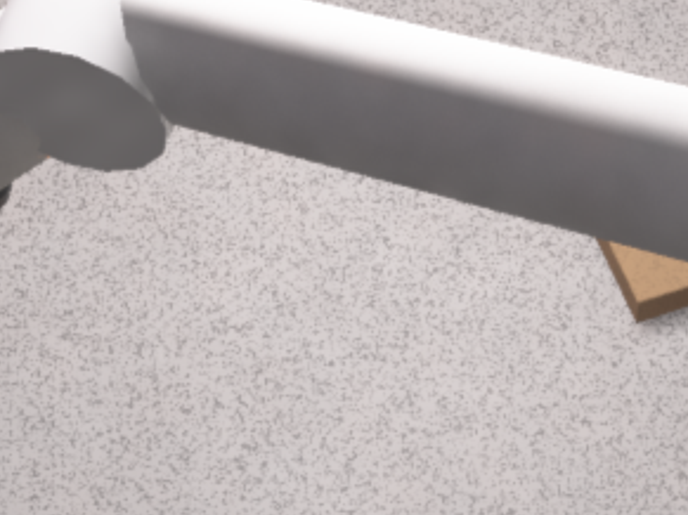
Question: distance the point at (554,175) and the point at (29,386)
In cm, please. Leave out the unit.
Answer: 69.5

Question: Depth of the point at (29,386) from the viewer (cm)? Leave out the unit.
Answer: 124.2

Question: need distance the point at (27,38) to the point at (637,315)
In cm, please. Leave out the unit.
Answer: 62.4

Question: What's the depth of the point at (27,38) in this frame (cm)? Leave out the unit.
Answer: 67.5

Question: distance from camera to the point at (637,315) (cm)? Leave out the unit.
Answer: 123.0

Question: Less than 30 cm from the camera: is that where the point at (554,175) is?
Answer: No

